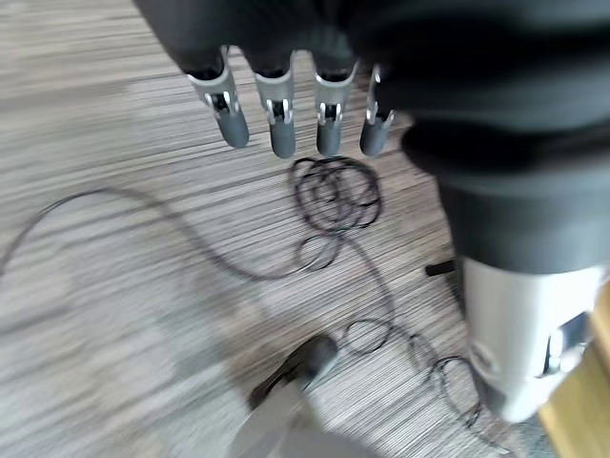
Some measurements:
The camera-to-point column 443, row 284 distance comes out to 74.5 cm.
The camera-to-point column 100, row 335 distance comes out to 48.1 cm.
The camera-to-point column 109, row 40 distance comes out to 60.6 cm.
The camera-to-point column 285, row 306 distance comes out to 59.4 cm.
